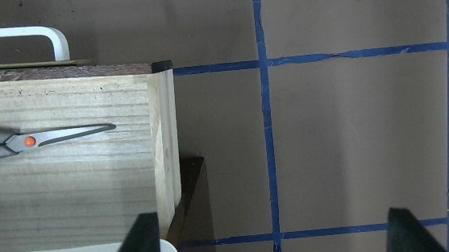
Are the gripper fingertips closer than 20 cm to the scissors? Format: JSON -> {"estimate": false}
